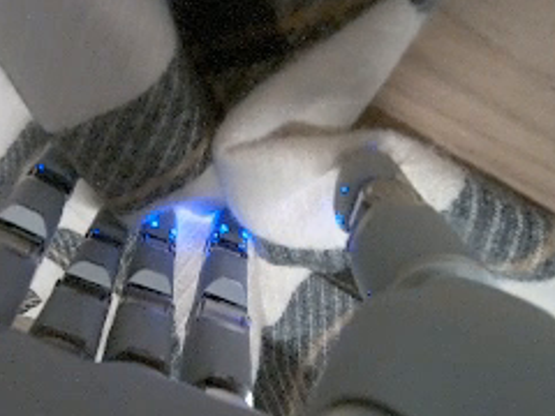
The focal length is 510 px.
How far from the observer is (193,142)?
0.134 m

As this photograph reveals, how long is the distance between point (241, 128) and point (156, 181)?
26 millimetres

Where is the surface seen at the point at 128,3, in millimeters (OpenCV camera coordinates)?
(-34, -41, 111)

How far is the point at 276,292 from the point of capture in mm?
228

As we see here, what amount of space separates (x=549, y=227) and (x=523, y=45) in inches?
2.26

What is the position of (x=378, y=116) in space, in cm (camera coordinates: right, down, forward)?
(2.6, -2.3, 15.5)

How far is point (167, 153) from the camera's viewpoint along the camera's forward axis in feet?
0.433

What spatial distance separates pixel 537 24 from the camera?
0.126 meters

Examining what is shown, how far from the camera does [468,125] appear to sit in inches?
5.91

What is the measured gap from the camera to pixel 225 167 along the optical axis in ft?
0.463

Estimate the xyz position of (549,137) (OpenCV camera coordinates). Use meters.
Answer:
(0.066, -0.016, 0.147)

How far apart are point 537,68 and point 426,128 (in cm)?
2.9

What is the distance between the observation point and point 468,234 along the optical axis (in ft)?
0.555

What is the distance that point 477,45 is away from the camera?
0.435 feet

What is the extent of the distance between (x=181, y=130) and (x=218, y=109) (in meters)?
0.015

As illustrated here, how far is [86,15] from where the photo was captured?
0.111 meters
